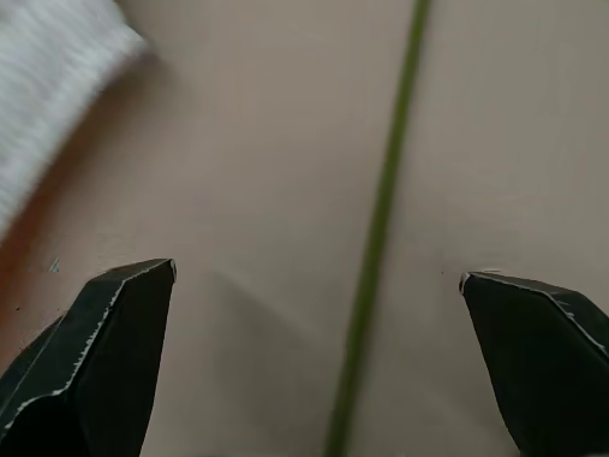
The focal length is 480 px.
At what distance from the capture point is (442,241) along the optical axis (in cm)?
12.6

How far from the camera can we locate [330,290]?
120mm

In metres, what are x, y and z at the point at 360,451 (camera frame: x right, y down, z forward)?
(0.013, 0.051, 0.106)

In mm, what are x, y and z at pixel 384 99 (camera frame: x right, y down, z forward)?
(24, -38, 142)

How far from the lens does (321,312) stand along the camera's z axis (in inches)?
4.64

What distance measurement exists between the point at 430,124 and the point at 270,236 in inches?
2.27

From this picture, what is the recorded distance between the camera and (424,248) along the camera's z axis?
12.6 cm

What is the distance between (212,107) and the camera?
13.5 cm

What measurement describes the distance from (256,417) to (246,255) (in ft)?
0.128

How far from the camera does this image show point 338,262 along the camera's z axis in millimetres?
123

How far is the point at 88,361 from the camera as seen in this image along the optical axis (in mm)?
59

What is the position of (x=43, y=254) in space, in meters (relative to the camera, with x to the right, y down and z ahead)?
(-0.065, 0.006, 0.116)

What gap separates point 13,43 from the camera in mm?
116

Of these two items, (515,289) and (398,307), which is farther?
(398,307)

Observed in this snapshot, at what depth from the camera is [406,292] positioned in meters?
0.121

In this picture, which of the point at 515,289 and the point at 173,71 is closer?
the point at 515,289

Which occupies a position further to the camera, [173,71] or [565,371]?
[173,71]

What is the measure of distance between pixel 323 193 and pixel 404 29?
64 mm

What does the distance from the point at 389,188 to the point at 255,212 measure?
1.47 inches

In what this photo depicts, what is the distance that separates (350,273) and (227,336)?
35 millimetres
